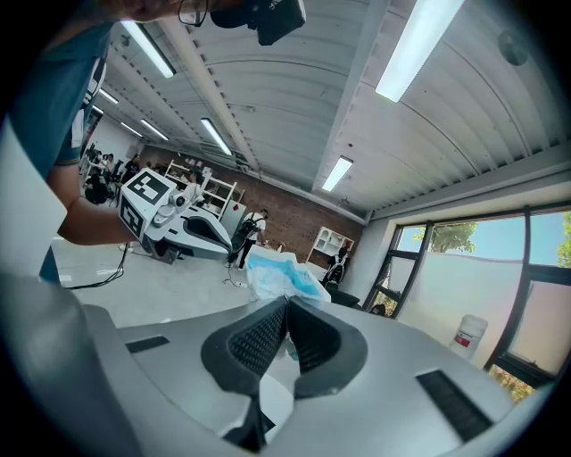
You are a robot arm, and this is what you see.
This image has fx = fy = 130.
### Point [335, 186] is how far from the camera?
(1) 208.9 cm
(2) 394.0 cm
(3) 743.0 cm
2

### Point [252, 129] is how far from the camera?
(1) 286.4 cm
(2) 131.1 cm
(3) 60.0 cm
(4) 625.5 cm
1

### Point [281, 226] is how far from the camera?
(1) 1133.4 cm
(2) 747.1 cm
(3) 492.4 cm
3

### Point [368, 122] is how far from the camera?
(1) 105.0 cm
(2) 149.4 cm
2

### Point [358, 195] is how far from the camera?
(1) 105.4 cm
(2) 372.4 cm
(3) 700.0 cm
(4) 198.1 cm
2

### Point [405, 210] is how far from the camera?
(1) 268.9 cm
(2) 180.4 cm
1

